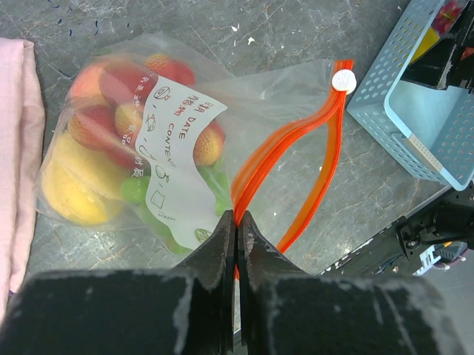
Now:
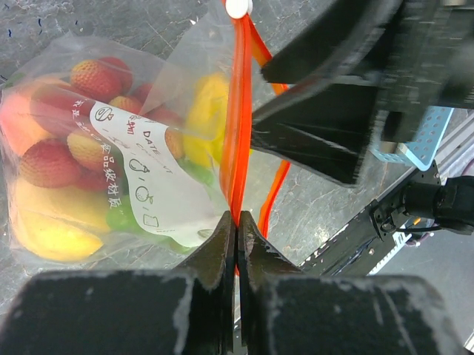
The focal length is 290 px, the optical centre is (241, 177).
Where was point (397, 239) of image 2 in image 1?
[424, 260]
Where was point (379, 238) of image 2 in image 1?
[405, 256]
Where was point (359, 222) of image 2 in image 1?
[385, 237]
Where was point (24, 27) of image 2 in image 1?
[83, 28]
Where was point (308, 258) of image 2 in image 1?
[328, 268]
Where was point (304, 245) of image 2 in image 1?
[326, 255]
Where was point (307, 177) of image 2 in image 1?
[334, 186]
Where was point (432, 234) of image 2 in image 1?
[463, 258]
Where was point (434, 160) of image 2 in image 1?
[471, 181]
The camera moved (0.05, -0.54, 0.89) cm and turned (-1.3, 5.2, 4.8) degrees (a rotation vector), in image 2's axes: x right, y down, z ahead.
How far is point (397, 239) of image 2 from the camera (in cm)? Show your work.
Match in image 1: (424, 260)
Lens distortion: small
Without the rotation = (424, 260) rotated by (1.3, -5.2, -4.8) degrees = (394, 235)
Disparity in y = 235 − 239 = -4 px, too small to triangulate
Depth by eye ≈ 54.9 cm
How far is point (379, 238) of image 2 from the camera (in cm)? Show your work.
Match in image 1: (405, 256)
Lens distortion: small
Without the rotation = (405, 256) rotated by (1.3, -5.2, -4.8) degrees = (376, 233)
Disparity in y = 233 − 238 = -5 px, too small to triangulate
Depth by eye ≈ 52.4 cm
